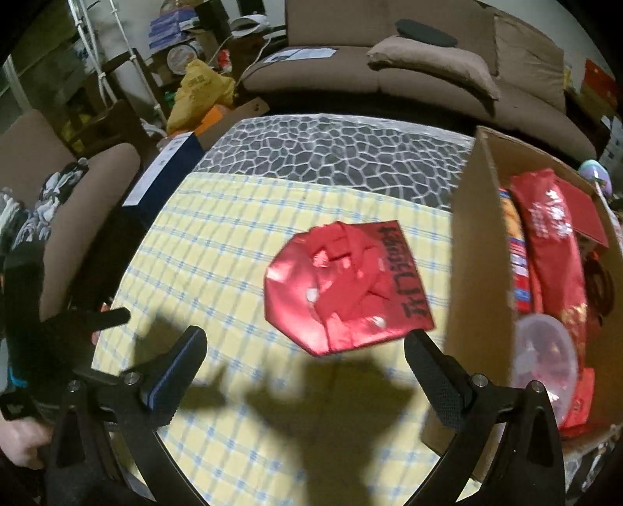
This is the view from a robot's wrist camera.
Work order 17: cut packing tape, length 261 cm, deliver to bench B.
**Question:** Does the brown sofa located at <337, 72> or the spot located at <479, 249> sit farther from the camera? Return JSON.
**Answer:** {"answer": "brown sofa"}

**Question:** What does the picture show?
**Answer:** A shiny red packet lies on a checked cloth between two gripper jaws, with an open carton of items to the right and sofas around the room.

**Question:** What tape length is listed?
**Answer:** 261 cm

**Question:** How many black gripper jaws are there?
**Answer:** There are two black gripper jaws.

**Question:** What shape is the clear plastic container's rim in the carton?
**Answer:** The rim is round.

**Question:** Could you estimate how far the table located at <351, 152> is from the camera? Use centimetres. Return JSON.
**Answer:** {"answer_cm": 40.3}

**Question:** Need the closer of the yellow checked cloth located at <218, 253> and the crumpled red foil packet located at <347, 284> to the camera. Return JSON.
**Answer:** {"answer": "crumpled red foil packet"}

